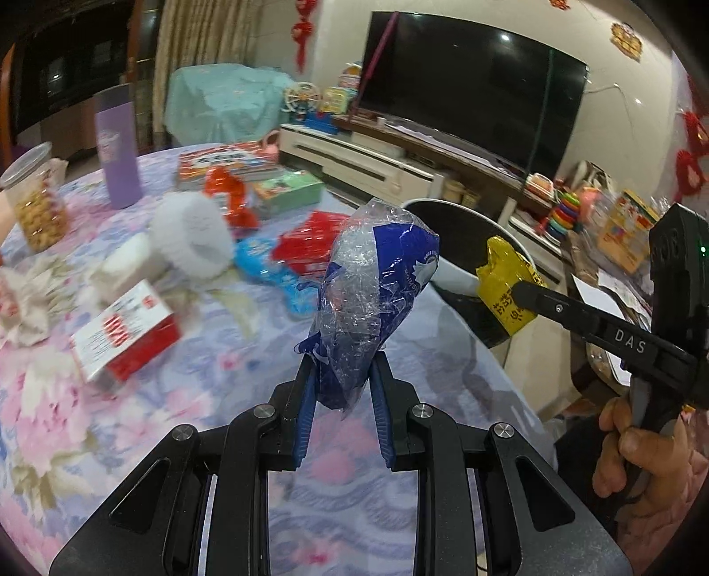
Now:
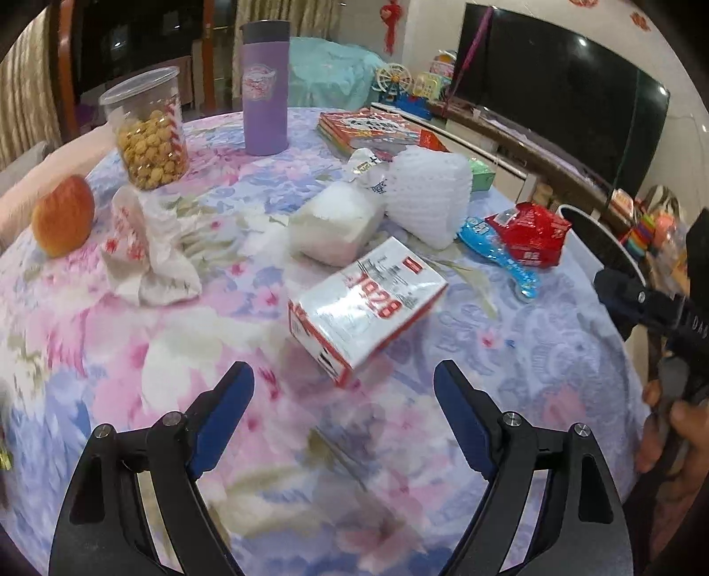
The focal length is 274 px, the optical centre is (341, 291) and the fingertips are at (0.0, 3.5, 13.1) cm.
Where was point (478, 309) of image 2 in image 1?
[236, 332]
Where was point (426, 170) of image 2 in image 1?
[164, 219]
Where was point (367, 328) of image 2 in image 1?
[103, 355]
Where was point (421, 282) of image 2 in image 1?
[150, 316]
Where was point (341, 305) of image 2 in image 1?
[94, 339]
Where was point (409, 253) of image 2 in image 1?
[149, 292]
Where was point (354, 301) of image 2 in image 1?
[103, 335]
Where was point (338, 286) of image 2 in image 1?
[97, 325]
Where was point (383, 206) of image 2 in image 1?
[159, 250]
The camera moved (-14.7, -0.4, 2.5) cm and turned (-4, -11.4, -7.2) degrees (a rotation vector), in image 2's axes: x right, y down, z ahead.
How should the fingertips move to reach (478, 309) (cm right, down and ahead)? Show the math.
Same point in image 1: (236, 332)
Lens distortion: too large to triangulate
Depth by eye ≈ 18.2 cm
Right of the camera ≈ 10.1 cm
Down from the camera ≈ 1.2 cm
Offset = (right, down, depth) - fingertips = (10.1, 1.2, 18.2) - (0.0, 3.5, 13.1) = (10.1, -2.3, 5.1) cm
Between the fingers? no
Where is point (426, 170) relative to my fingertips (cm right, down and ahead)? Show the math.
Same point in image 1: (164, 219)
Lens distortion: too large to triangulate
Depth by eye ≈ 16.8 cm
Right of the camera ≈ 5.8 cm
Down from the camera ≈ -8.3 cm
Offset = (right, down, depth) - fingertips = (5.8, -8.3, 16.8) - (0.0, 3.5, 13.1) = (5.8, -11.8, 3.7) cm
Between the fingers? no
